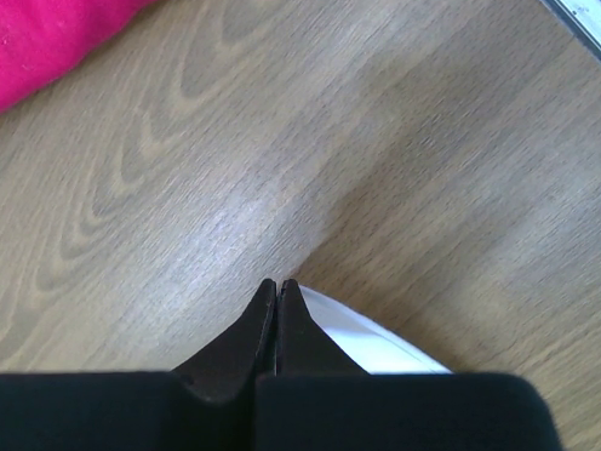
Looking at this photo, what's the depth of the surface at [252, 107]? Give it in millimetres. Number only.
178
Looking at this photo, what's the depth of the surface at [156, 118]? Give it in millimetres. Number only.
187
Looking at this photo, what's the depth of the surface at [225, 304]? Give it in millimetres. Number only.
204
